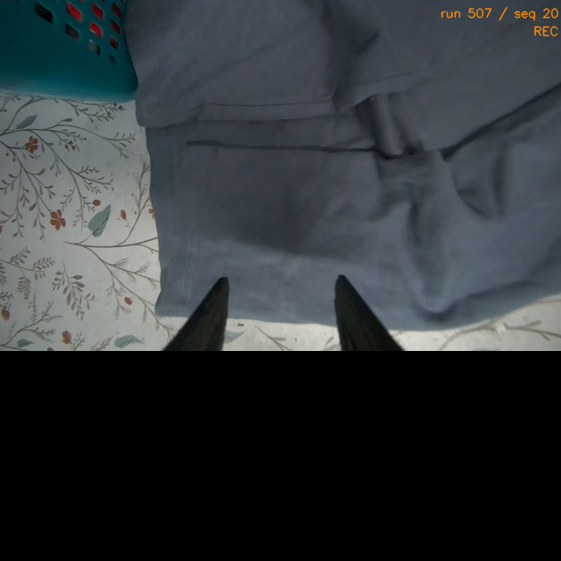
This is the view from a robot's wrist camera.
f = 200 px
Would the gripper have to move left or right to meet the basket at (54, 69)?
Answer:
left
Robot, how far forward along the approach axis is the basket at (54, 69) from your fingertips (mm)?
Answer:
roughly 61 mm
